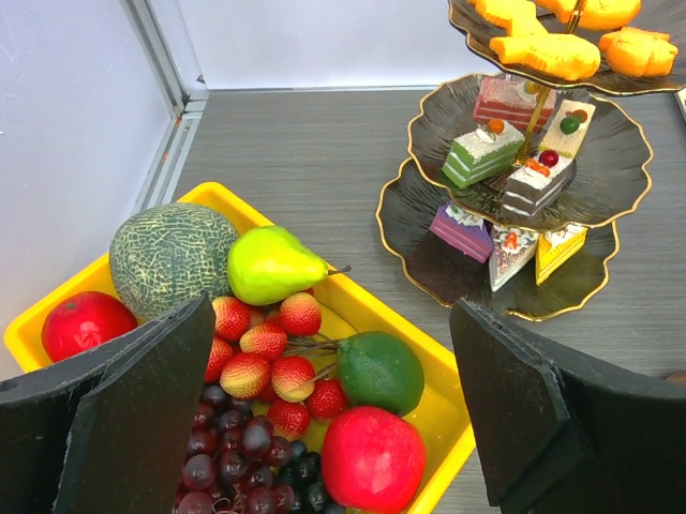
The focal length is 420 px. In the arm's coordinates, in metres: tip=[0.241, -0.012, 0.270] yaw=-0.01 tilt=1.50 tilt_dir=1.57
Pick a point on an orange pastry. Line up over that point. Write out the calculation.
Orange pastry: pixel (565, 56)
Spot straight below the gripper: (351, 434)
Gap right in the image: about 0.130 m
Gap up in the image: about 0.161 m
Image right, in the arm's axes = (cos(yaw), sin(yaw)) = (cos(-0.01), sin(-0.01)) = (1.000, -0.010)
Image up, in the arm's axes = (-sin(yaw), cos(yaw)) = (0.010, 1.000)
Move = gap right * image right + gap up * image up = 0.130 * (1.000, -0.010) + 0.161 * (0.010, 1.000) = (0.132, 0.160) m
Goal = tip + move = (0.241, -0.012) + (0.132, 0.160) = (0.373, 0.148) m
Distance to move = sqrt(0.132^2 + 0.160^2) = 0.207 m
Already lined up (within 0.02 m)? 0.207 >= 0.02, so no
